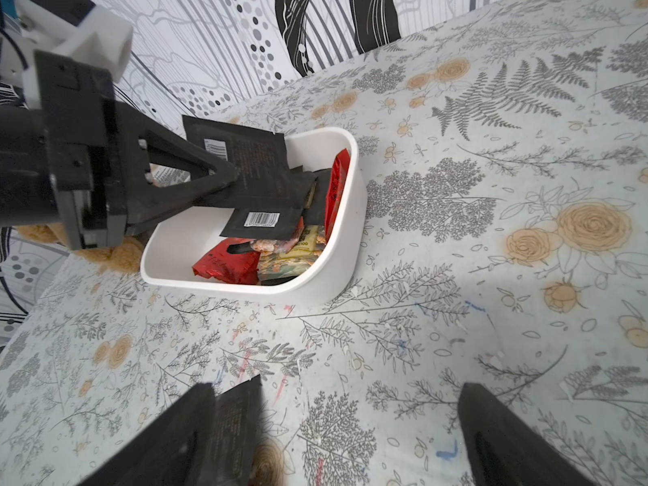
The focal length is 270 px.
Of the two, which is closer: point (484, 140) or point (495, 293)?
point (495, 293)

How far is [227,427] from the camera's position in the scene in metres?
0.227

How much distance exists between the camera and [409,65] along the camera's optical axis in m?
0.373

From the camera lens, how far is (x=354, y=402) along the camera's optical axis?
0.199 meters

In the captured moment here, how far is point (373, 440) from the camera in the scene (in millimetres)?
182

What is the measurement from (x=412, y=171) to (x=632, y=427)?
226 millimetres

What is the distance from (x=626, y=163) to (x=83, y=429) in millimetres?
568

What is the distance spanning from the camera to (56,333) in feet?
1.497

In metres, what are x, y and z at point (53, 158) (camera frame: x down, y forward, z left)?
(-0.036, 0.132, 0.124)

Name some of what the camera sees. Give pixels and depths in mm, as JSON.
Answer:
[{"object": "black tea bag", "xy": [255, 159], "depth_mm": 255}, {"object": "white storage box", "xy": [308, 289], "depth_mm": 206}, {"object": "black sachet", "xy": [234, 421], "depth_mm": 228}]

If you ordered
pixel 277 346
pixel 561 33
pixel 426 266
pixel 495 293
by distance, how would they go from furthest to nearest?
1. pixel 561 33
2. pixel 277 346
3. pixel 426 266
4. pixel 495 293

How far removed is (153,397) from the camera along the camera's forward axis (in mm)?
293

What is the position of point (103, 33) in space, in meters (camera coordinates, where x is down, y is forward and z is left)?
(-0.127, 0.184, 0.142)

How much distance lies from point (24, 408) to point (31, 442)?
72 mm

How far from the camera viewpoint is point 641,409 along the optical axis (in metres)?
0.132

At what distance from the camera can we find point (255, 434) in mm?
212

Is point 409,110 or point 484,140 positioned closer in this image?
point 484,140

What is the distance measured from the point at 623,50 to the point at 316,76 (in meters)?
0.396
